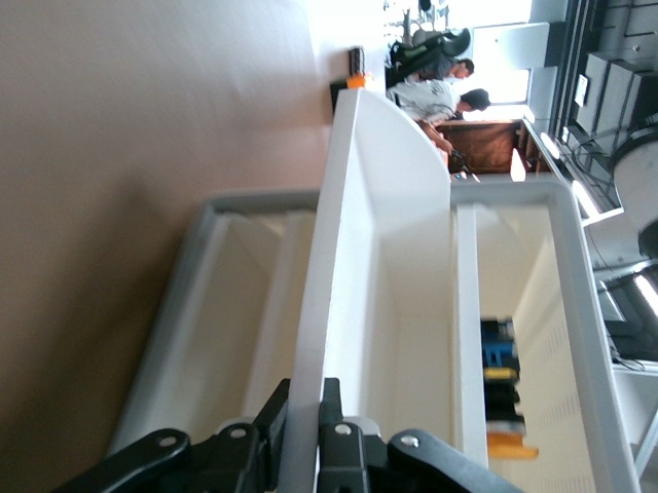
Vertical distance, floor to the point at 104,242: 0.0cm
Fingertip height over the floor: 14.9cm
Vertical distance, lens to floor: 20.0cm
